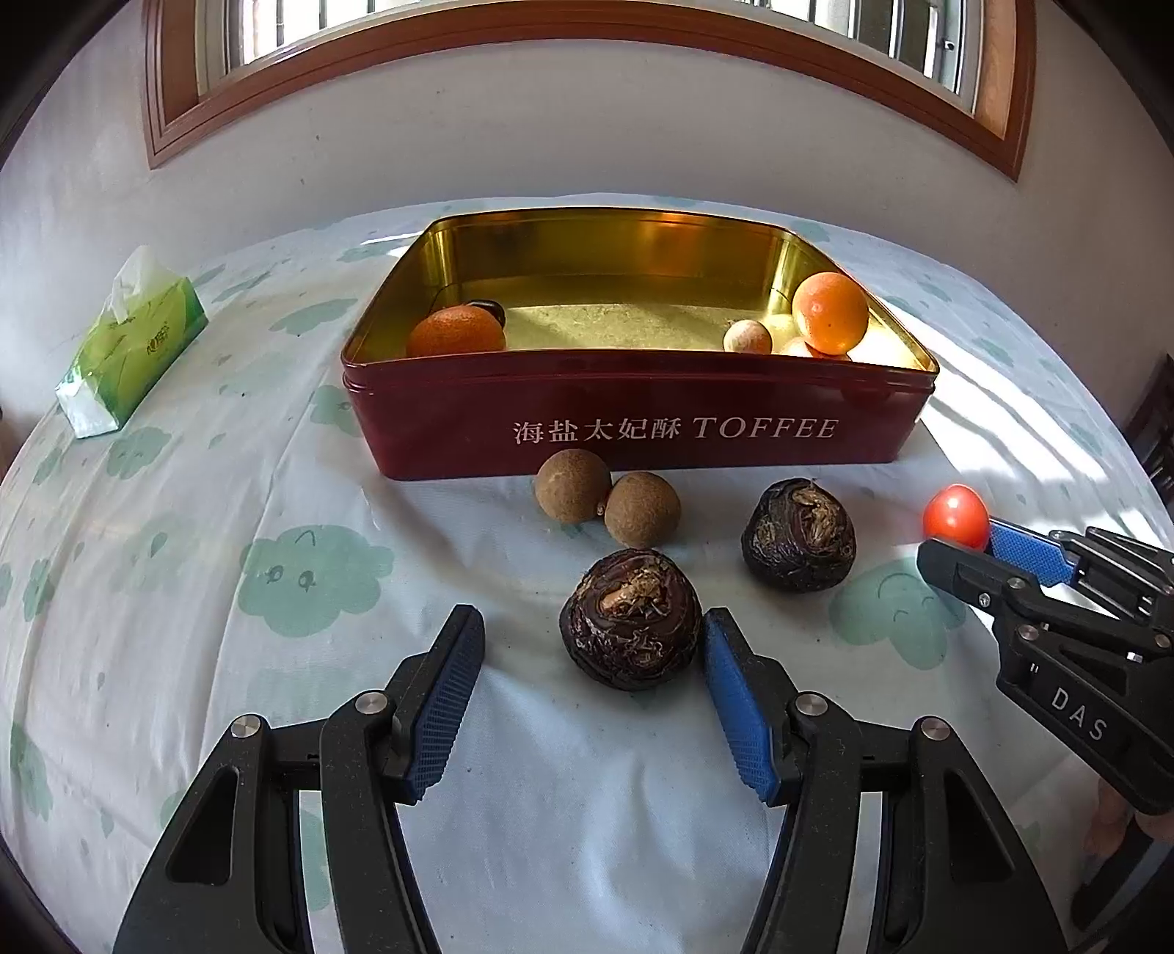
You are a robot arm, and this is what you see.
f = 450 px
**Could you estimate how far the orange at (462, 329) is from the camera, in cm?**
16.7 centimeters

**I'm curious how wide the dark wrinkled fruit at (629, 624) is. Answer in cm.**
3.6 centimeters

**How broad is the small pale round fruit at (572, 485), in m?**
0.022 meters

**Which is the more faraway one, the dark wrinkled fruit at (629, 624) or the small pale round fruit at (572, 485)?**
the small pale round fruit

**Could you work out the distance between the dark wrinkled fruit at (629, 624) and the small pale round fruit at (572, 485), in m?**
0.048 meters

